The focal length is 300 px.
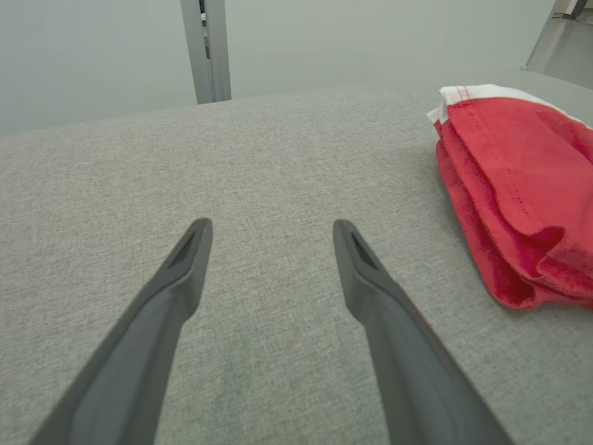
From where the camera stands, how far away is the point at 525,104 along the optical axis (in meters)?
0.217

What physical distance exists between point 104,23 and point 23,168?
0.381m

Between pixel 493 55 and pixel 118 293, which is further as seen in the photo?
pixel 493 55

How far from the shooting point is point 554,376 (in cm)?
14.3

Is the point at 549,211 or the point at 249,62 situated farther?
the point at 249,62

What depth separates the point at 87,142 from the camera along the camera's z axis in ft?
0.832

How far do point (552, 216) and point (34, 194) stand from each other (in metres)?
0.320

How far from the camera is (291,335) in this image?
0.141 metres

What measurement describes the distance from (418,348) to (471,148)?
6.88 inches

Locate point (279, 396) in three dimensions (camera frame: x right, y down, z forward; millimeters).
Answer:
(-7, 71, 124)

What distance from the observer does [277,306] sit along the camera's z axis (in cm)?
15.0

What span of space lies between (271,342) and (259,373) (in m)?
0.014

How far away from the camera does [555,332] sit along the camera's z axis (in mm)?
158

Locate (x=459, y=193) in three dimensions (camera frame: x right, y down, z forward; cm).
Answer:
(10.3, -1.8, 20.2)

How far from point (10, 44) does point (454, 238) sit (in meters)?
0.657

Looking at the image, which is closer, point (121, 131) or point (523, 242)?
point (523, 242)

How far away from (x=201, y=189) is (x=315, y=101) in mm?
203

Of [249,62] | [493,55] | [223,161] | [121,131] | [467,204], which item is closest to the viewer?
[467,204]

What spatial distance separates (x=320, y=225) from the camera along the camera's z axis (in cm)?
19.1

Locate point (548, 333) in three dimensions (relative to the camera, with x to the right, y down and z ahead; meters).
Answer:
(0.122, 0.054, 0.157)

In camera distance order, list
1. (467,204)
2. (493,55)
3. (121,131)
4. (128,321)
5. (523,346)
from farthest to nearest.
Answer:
(493,55), (121,131), (467,204), (523,346), (128,321)

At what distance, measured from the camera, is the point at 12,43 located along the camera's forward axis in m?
0.407

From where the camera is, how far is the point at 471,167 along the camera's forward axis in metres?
0.202
